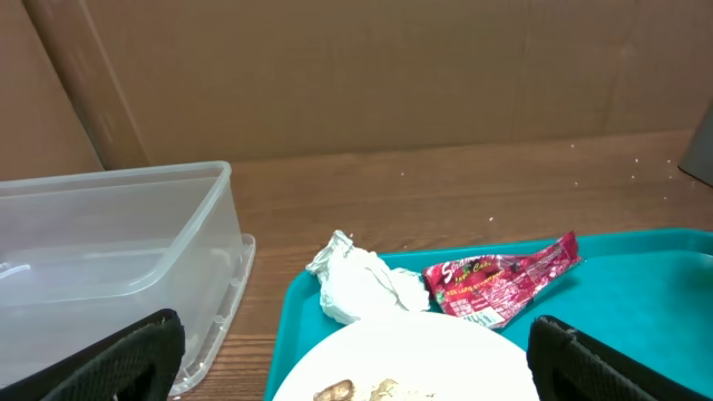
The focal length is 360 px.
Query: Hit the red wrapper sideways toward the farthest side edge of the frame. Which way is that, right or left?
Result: Left.
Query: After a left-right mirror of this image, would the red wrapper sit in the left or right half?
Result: Left.
